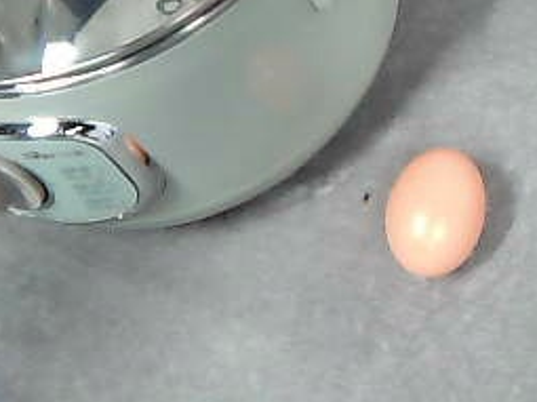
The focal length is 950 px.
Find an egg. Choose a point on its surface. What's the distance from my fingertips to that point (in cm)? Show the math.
Where the fingertips would meet: pixel (340, 380), depth ≈ 13.4 cm
Egg: pixel (439, 198), depth ≈ 39.9 cm
Forward = object depth − fingertip depth = 39.9 − 13.4 = 26.5 cm
Right of the fingertips ≈ 4.1 cm
Down from the fingertips ≈ -2.5 cm
Total distance = √(forward² + right² + down²) = √(26.5² + 4.1² + (-2.5)²) = 26.9 cm
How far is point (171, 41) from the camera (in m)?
0.345
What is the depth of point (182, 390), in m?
0.426
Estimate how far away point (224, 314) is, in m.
0.438
